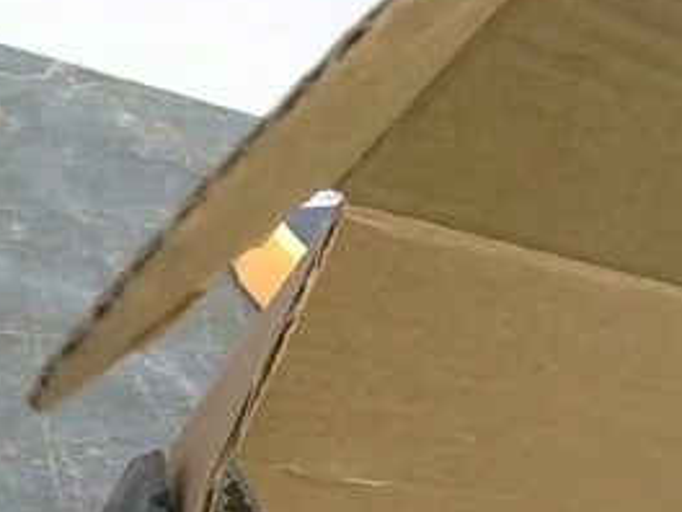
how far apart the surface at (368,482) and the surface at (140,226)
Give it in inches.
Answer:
13.0
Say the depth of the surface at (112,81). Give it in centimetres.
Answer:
57.0
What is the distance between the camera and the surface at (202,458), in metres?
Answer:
0.135
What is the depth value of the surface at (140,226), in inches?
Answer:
19.3
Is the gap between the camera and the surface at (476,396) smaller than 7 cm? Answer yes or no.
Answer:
no
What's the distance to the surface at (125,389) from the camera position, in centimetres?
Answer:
40.7
